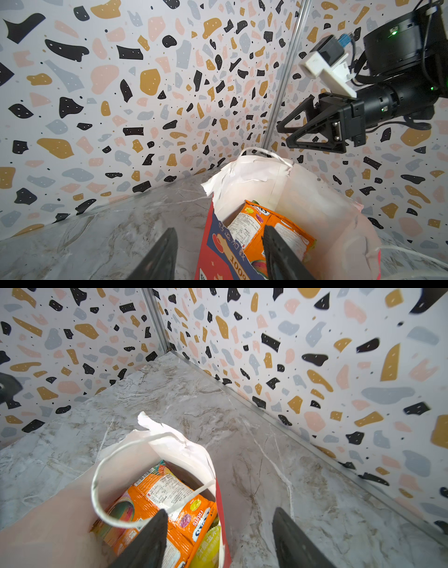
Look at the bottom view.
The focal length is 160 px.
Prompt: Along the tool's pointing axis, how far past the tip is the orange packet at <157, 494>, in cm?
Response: 10.8 cm

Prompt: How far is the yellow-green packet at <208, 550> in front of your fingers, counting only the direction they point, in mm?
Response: 56 mm

